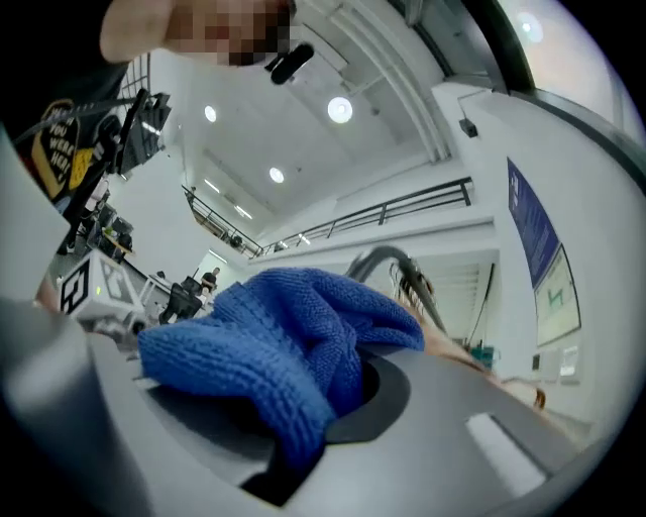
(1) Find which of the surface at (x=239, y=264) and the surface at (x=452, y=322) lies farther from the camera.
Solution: the surface at (x=239, y=264)
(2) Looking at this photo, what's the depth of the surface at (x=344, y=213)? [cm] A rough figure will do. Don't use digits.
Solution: three hundred fifty-three centimetres
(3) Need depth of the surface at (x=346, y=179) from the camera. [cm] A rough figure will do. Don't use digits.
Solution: four hundred four centimetres
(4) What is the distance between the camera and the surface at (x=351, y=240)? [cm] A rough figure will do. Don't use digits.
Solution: two hundred twenty centimetres
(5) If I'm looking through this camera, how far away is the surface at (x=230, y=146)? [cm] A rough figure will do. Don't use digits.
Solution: three hundred eighty-six centimetres
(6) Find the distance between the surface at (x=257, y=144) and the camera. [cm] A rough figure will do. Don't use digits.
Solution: three hundred seventy-five centimetres
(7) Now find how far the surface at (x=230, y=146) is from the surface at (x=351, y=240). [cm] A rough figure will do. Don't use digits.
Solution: five hundred two centimetres
